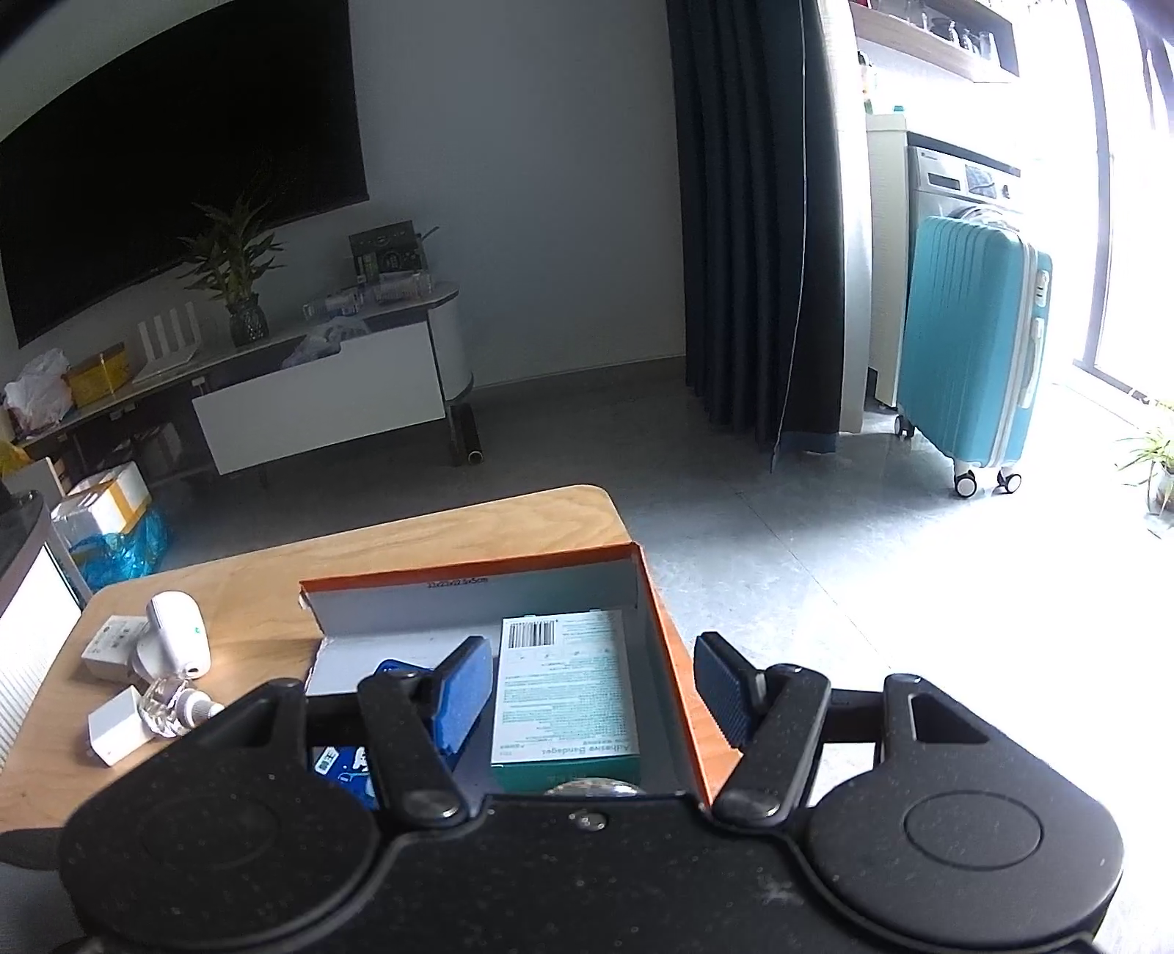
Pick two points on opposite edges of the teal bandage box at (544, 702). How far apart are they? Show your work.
Actual size ≈ 6.4 cm
Edges: (495, 706), (631, 696)
Size in pixels = √((631 - 495)² + (706 - 696)²) = 136 px
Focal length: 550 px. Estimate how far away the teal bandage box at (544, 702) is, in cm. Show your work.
Distance = focal length × actual size / size in pixels = 550 × 6.4 / 136 = 25.9 cm
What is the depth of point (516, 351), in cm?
153.2
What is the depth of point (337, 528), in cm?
116.5
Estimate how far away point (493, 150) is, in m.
1.202
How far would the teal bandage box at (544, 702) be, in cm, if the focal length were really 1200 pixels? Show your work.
Distance = focal length × actual size / size in pixels = 1200 × 6.4 / 136 = 56.5 cm
